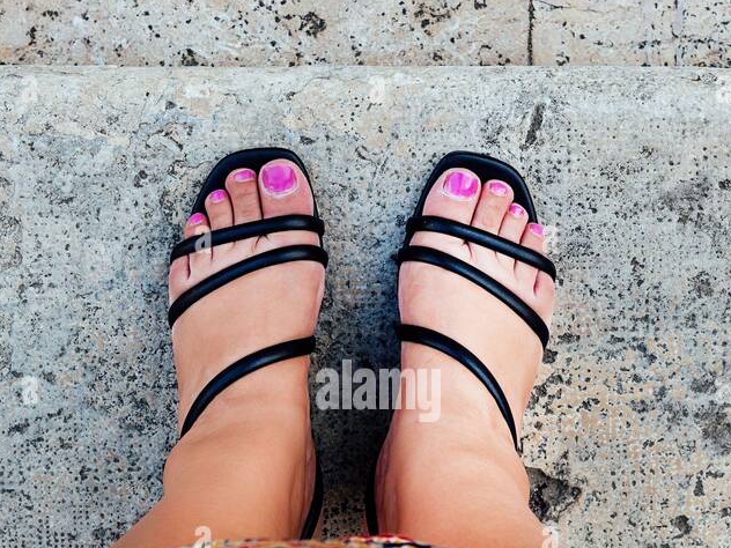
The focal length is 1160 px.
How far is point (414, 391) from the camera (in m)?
0.66
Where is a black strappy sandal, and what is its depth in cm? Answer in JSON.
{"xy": [244, 269], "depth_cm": 65.9}
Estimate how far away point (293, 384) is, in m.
0.66
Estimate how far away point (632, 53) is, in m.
0.70
